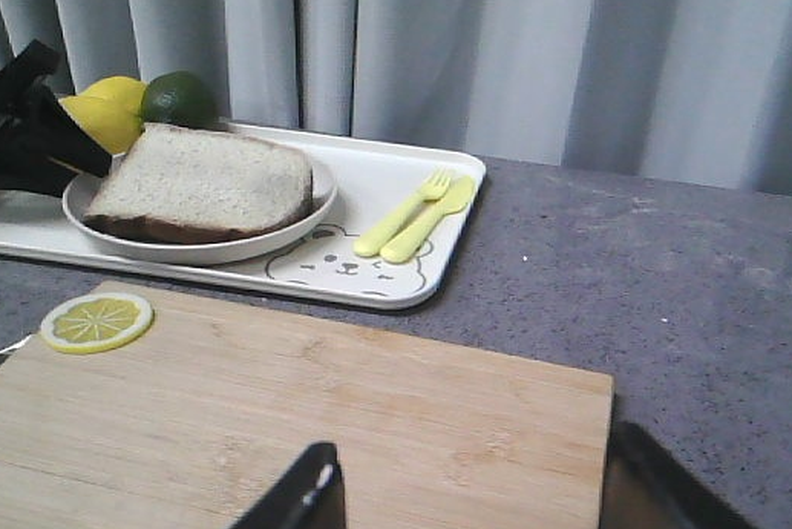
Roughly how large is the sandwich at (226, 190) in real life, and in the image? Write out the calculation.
Actual size ~ 14.0 cm
Edges: (109, 177), (311, 200)
Apparent size = sqrt((311 - 109)**2 + (200 - 177)**2) = 203 px
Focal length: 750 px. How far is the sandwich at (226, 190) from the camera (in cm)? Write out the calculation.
Distance from the camera = focal length * actual size / apparent size = 750 * 14.0 / 203 = 51.7 cm
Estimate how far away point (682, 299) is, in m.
0.539
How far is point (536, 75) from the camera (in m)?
0.731
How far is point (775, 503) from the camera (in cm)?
37.7
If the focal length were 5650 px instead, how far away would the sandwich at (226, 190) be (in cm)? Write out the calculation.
Distance from the camera = focal length * actual size / apparent size = 5650 * 14.0 / 203 = 389.7 cm
